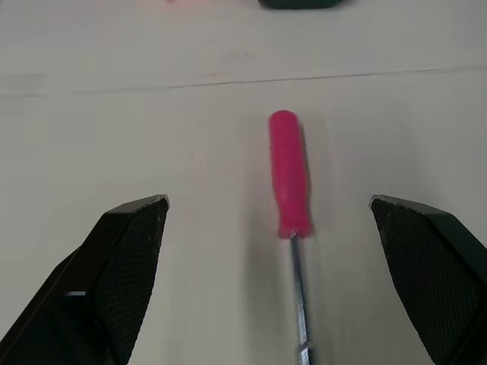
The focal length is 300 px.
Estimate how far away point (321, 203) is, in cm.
18.8
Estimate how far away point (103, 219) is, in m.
0.07
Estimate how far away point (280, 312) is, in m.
0.16
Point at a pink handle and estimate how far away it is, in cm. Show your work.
Location: (290, 180)
Edge pixels: (272, 175), (305, 172)
Apparent size = √((305 − 272)² + (175 − 172)²) = 33 px
Physical size ≈ 2.1 cm
Depth = focal length × physical size / apparent size = 300 × 2.1 / 33 = 19.1 cm
